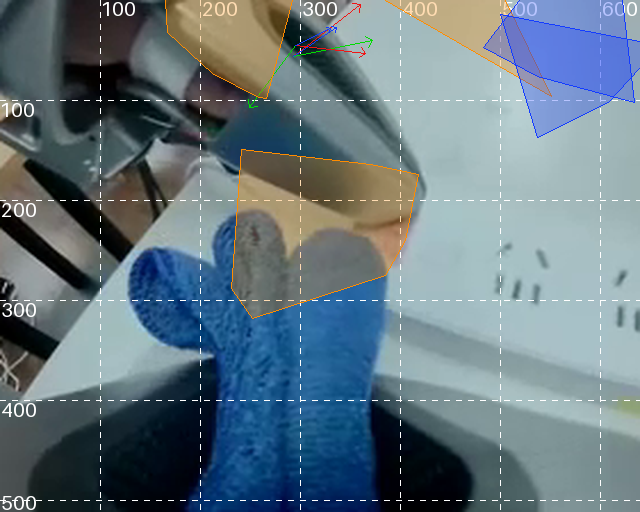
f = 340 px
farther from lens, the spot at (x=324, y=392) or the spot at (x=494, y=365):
The spot at (x=494, y=365).
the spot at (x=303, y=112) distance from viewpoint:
0.08 meters.
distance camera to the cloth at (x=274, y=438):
0.07 meters.
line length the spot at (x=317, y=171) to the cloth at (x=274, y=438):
0.07 meters.
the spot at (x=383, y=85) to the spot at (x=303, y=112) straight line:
0.19 meters.
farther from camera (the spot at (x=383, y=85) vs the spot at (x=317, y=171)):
The spot at (x=383, y=85).
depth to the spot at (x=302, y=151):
0.09 meters.
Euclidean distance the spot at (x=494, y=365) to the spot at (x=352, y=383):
0.07 meters.
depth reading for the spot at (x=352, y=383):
0.08 meters.
